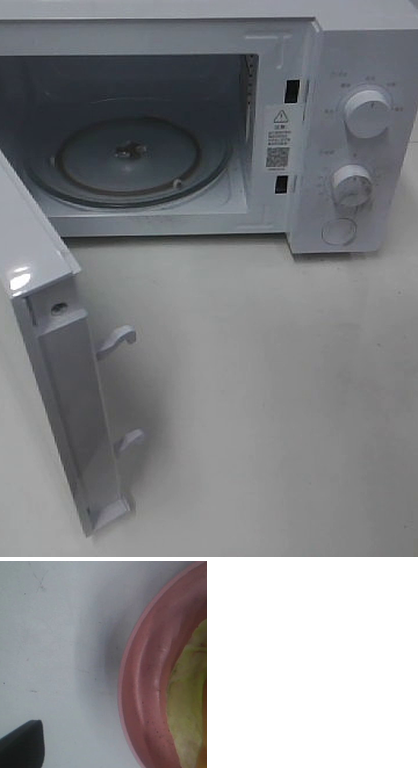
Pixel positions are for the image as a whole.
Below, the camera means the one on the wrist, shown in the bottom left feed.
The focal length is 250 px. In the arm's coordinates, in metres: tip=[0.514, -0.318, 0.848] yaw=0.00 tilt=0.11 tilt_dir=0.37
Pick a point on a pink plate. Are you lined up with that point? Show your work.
Pink plate: at (143, 688)
Where the gripper would land: (125, 678)
Offset right in the image ≈ 0.016 m
Offset up in the image ≈ -0.011 m
Image right, in the arm's axes = (cos(yaw), sin(yaw)) = (cos(0.00), sin(0.00)) = (1.000, 0.000)
Image up, in the arm's axes = (-sin(yaw), cos(yaw)) = (0.000, 1.000)
Move = offset right × image right + offset up × image up = 0.016 × (1.000, 0.000) + (-0.011) × (0.000, 1.000) = (0.016, -0.011) m
New position = tip + move = (0.514, -0.318) + (0.016, -0.011) = (0.530, -0.329) m
Length of the move = √(0.016² + (-0.011)²) = 0.019 m
Lined up (within 0.02 m)? 0.019 < 0.02, so yes
